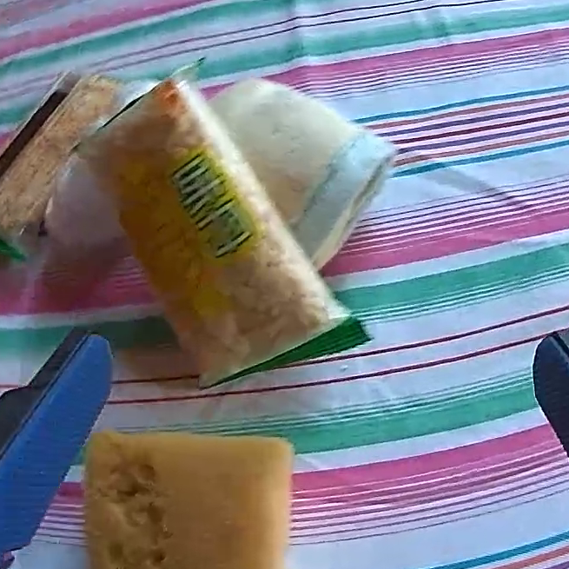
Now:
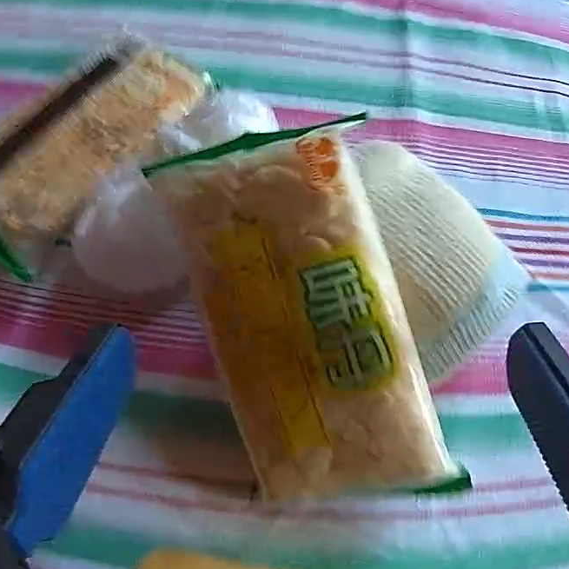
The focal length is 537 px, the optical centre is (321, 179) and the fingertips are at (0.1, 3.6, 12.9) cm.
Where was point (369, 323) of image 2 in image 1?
[226, 200]
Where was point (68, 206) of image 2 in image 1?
[41, 198]
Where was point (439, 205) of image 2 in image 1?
[287, 110]
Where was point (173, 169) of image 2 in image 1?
[88, 141]
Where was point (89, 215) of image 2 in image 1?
[52, 197]
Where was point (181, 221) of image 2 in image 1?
[98, 176]
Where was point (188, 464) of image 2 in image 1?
[152, 370]
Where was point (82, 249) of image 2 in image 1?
[53, 222]
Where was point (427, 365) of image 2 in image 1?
[301, 232]
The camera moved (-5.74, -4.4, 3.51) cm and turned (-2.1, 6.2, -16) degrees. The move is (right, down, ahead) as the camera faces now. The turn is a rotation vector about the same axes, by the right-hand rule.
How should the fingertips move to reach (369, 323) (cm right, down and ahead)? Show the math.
Same point in image 1: (226, 200)
Lens distortion: small
With the camera's turn undone = (226, 200) rotated by (2.1, -6.2, 16) degrees = (166, 145)
Parallax in x = 166 - 369 = -203 px
Pixels from centre = 166 - 321 = -155 px
Depth = (focal length * move right - pixels from centre * move ahead) / parallax = (537 * (-5.74) - (-155) * 3.51) / (-203) = (-3082.38 - (-544.05)) / (-203) = -2538.33 / (-203) = 12.5 cm
Right of the camera: about 1.2 cm
Down from the camera: about 3.5 cm
From the fingertips = (right, down, depth) - fingertips = (1.2, 3.5, 12.5) - (0.1, 3.6, 12.9) = (1.1, -0.1, -0.4) cm
Between the fingers? yes
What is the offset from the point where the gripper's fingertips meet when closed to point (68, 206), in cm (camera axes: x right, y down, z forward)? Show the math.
Same point in image 1: (41, 198)
Lens distortion: too large to triangulate
Depth by eye: about 16.0 cm
Right of the camera: about -8.2 cm
Down from the camera: about 0.9 cm
From the fingertips = (right, down, depth) - fingertips = (-8.2, 0.9, 16.0) - (0.1, 3.6, 12.9) = (-8.3, -2.7, 3.1) cm
Between the fingers? no
